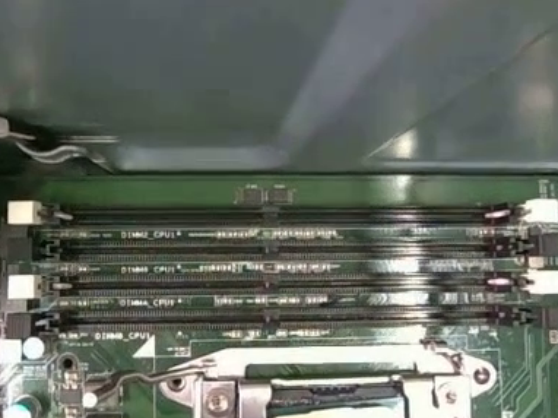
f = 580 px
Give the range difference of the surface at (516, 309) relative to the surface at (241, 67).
About 7.4 centimetres.
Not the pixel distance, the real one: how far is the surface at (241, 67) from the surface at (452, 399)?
About 12.4 centimetres.
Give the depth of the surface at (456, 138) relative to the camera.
About 15.1 centimetres.
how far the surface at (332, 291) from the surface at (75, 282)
About 7.7 centimetres.
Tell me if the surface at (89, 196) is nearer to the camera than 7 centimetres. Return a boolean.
False
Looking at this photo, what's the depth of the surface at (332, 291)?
About 17.8 centimetres.
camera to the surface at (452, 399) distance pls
About 17.6 centimetres.
